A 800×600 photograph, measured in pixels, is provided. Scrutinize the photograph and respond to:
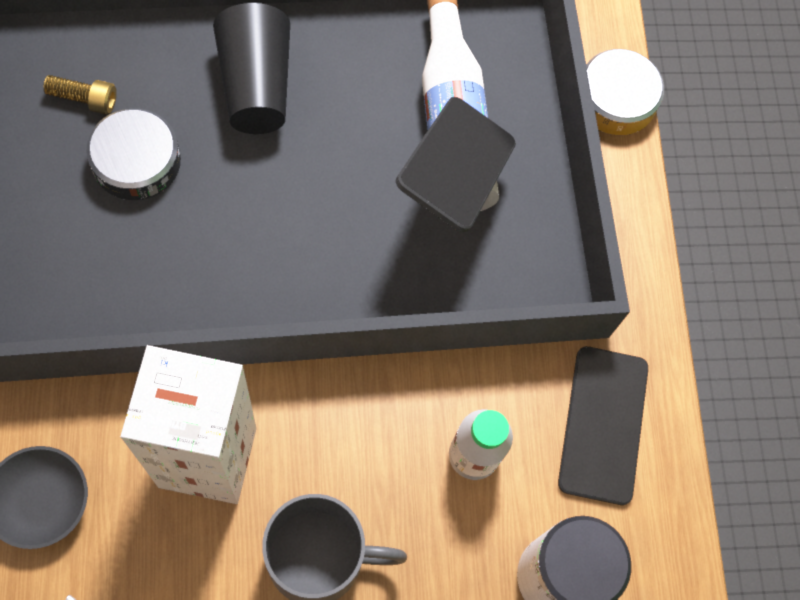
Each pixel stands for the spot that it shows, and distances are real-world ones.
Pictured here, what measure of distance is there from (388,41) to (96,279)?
38.5cm

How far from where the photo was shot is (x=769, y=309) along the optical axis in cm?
201.2

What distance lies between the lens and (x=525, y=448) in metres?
1.002

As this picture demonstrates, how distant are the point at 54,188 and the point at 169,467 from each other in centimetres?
34.4

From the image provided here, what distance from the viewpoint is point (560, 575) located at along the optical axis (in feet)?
2.810

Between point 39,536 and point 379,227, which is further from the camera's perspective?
point 379,227

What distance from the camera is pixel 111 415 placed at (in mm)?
986

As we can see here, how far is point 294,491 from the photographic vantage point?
0.974 metres

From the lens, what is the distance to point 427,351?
1.027m

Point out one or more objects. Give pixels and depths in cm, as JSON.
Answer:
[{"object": "cup", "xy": [254, 65], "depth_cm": 103.7}, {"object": "phone", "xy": [603, 426], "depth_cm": 100.6}]

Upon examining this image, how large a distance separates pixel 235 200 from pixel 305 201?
68 millimetres

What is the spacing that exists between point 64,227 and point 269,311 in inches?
8.36

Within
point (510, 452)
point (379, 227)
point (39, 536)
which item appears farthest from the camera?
point (379, 227)

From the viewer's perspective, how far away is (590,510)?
0.987 m

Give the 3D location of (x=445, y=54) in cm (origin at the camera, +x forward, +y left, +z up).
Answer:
(107.1, -4.4, 24.0)

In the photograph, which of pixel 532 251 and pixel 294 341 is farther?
pixel 532 251

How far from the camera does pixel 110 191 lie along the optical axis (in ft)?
3.426

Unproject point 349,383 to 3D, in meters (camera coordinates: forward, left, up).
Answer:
(1.011, 0.047, -0.077)
